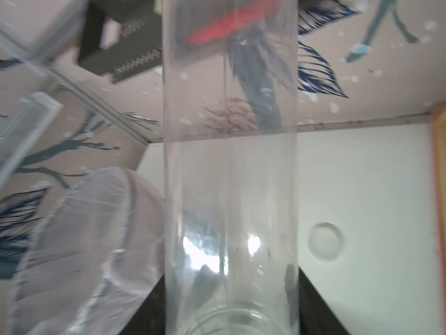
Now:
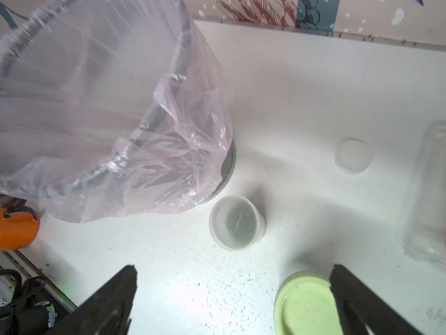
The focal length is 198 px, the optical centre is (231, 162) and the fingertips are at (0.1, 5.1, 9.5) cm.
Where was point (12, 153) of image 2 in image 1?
[32, 313]
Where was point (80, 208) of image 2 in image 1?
out of view
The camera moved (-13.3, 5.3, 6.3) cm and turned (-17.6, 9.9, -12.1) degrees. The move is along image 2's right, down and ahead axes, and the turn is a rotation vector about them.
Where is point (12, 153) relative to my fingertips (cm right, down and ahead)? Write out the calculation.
Match in image 1: (32, 313)
Lens distortion: small, but non-square pixels can throw off triangulation
Depth by eye ≈ 18.7 cm
Right of the camera ≈ -20.8 cm
Down from the camera ≈ -0.7 cm
From the fingertips = (right, down, depth) - fingertips = (-20.8, -0.7, 18.7) - (0.1, 5.1, 9.5) = (-20.9, -5.8, 9.2) cm
Between the fingers? no
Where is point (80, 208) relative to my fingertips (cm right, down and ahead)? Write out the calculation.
Match in image 1: out of view, so can't triangulate
Depth by eye ≈ 15.7 cm
Right of the camera ≈ -12.1 cm
Down from the camera ≈ 3.5 cm
From the fingertips = (right, down, depth) - fingertips = (-12.1, 3.5, 15.7) - (0.1, 5.1, 9.5) = (-12.2, -1.6, 6.2) cm
Between the fingers? no
